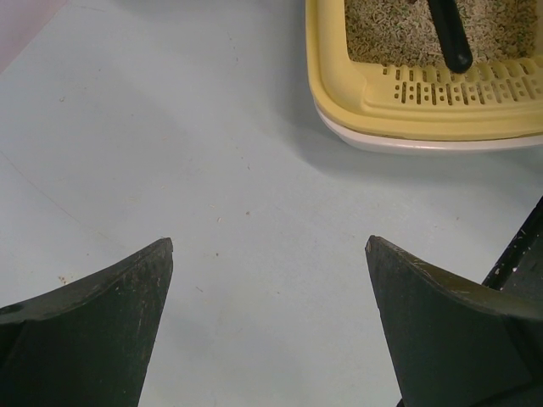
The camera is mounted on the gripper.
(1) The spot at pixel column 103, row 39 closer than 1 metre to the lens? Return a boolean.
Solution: True
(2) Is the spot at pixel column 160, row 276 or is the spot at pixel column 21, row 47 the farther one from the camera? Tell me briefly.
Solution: The spot at pixel column 21, row 47.
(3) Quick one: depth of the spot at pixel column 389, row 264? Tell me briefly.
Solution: It's roughly 0.125 metres from the lens.
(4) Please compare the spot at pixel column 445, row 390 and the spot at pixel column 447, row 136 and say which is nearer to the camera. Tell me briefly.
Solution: The spot at pixel column 445, row 390 is nearer.
